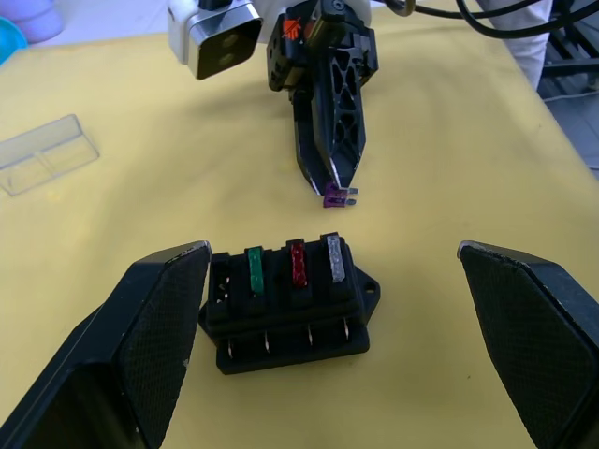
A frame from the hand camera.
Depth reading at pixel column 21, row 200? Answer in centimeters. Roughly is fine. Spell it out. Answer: twenty-five centimetres
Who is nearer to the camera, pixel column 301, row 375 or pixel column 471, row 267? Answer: pixel column 471, row 267
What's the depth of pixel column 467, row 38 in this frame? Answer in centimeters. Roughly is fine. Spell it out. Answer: thirty centimetres
